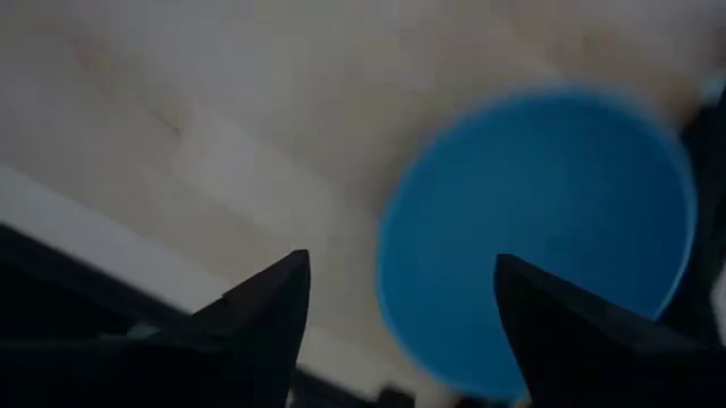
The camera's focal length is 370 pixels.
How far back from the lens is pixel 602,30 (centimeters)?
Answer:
about 21 cm
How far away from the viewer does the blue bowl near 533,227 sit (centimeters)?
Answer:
about 23 cm
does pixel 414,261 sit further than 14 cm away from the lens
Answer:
yes
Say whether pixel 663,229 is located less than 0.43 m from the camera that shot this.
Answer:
yes
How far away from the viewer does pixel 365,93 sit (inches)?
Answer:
about 8 in
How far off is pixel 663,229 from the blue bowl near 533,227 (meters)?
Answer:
about 0.06 m
